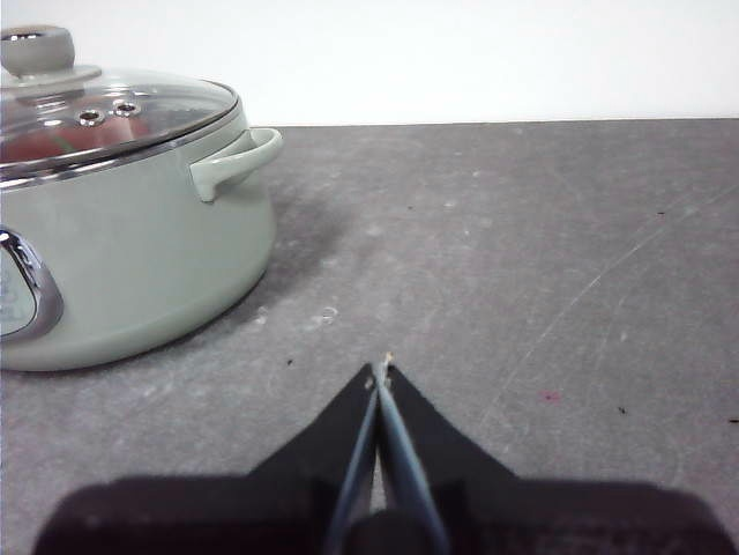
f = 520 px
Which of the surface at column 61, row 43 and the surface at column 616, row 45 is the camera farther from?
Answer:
The surface at column 616, row 45 is further away.
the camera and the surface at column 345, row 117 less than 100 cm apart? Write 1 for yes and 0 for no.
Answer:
1
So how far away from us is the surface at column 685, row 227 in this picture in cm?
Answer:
About 43.5 cm from the camera.
